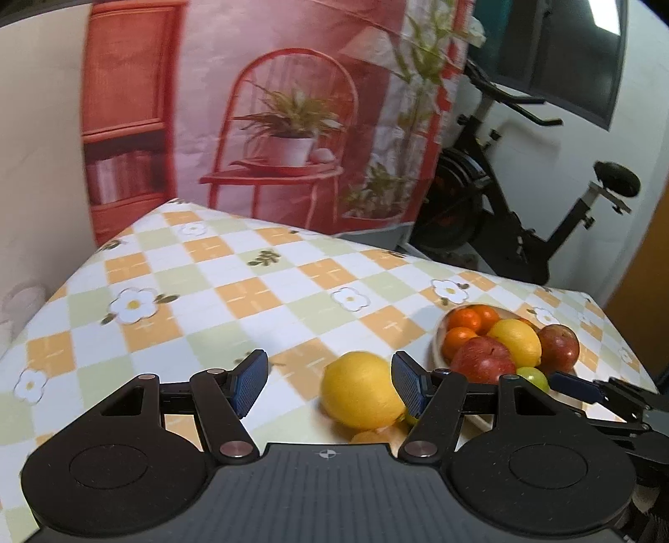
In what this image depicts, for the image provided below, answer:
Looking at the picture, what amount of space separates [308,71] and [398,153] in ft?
1.63

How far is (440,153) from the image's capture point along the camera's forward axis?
130.0cm

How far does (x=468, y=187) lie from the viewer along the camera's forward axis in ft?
3.98

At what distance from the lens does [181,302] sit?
29.3 cm

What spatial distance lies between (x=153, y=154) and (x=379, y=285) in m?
0.56

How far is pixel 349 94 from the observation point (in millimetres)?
810

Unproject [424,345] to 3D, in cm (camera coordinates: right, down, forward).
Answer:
(9.5, 7.7, 31.5)

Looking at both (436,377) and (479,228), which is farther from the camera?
(479,228)

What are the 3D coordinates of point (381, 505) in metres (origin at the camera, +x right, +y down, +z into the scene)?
(0.008, 0.040, 0.043)

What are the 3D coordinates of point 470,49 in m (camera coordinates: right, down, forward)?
(0.744, -1.217, 1.274)

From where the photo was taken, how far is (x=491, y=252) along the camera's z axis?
1.25 meters

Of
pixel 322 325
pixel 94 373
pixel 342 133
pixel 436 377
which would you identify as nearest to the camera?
pixel 436 377

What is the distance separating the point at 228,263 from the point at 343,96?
677 mm

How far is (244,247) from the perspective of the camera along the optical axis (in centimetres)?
40.7

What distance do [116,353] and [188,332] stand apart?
74 mm

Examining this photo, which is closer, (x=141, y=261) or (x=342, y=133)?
(x=141, y=261)

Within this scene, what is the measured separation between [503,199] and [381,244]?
1.841 feet

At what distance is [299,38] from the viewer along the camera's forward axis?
0.62 metres

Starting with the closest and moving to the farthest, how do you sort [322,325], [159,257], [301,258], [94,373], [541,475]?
[541,475] → [94,373] → [322,325] → [159,257] → [301,258]

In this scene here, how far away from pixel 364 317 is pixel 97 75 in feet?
2.16

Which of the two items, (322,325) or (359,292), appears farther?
(359,292)

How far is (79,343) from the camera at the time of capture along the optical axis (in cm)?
21.3

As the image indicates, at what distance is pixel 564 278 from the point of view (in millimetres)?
1209
